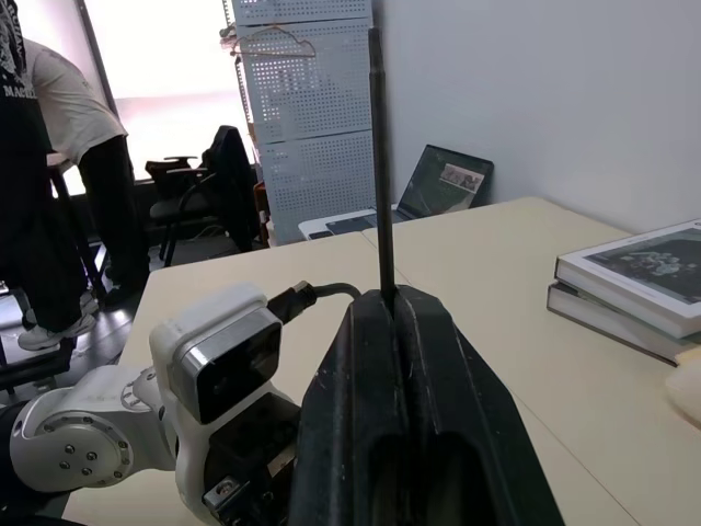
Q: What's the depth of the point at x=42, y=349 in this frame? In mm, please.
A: 1463 mm
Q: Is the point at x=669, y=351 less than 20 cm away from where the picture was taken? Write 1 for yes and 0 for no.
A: 0
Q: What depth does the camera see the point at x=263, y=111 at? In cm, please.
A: 143.5 cm
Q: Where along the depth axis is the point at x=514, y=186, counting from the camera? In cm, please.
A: 94.5 cm
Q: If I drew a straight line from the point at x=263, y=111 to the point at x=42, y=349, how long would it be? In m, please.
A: 1.112 m
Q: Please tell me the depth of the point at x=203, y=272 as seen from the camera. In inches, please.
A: 28.5 in
